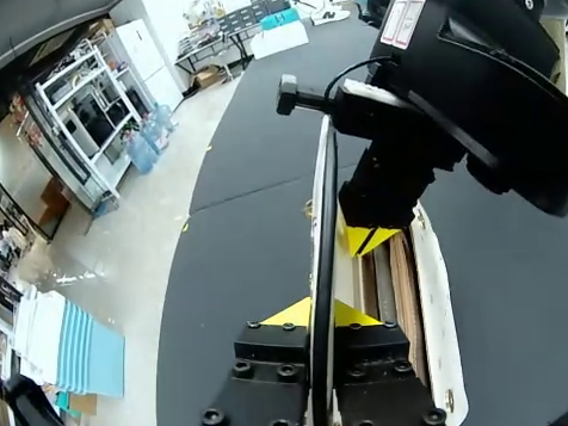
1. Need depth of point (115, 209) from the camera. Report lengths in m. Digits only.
2.657
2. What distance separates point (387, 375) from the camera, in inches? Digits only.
2.5
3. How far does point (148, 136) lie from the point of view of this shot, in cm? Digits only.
283.4
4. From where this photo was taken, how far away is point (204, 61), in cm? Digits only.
433.5
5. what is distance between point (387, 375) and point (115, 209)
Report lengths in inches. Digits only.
133.1
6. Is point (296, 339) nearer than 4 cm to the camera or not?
No
